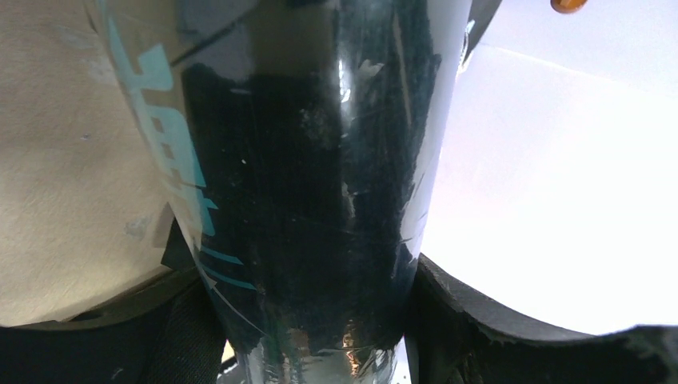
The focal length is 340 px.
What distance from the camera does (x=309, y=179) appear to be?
65 mm

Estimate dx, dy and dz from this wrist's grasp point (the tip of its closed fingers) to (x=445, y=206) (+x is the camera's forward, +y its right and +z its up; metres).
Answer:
(0.767, 0.278, -0.005)

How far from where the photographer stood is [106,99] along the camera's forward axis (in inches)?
5.94

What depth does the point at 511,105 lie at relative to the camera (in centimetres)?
88.5

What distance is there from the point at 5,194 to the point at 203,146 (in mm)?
130

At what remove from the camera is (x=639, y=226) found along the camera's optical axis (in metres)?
0.78

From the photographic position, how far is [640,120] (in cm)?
79.4

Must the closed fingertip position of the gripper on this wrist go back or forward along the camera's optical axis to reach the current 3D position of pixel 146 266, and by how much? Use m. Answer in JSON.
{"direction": "forward", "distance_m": 0.070}

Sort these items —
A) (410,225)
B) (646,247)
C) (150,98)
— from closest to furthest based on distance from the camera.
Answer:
(150,98) < (410,225) < (646,247)

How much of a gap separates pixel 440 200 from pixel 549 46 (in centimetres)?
44.0

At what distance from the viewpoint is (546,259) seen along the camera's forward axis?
0.83 metres

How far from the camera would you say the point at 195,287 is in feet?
0.32

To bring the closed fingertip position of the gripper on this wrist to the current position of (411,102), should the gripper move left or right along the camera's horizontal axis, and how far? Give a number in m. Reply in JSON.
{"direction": "right", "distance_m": 0.021}

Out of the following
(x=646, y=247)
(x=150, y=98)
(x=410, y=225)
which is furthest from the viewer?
(x=646, y=247)

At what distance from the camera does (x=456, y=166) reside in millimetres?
914

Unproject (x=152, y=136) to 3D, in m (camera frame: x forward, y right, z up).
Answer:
(0.068, -0.038, 0.012)

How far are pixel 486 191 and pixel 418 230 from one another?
860 millimetres

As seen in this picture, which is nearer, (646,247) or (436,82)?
(436,82)

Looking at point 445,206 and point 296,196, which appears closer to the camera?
point 296,196

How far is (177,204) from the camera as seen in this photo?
3.06 inches

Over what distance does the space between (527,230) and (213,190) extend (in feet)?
3.02

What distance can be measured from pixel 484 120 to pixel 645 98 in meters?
0.35

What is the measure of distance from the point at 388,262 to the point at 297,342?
0.106 ft

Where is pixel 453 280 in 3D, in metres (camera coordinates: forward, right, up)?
(0.107, 0.034, -0.026)

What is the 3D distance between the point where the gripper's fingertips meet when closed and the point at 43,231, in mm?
128

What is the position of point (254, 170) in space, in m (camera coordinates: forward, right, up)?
(0.064, -0.017, 0.005)
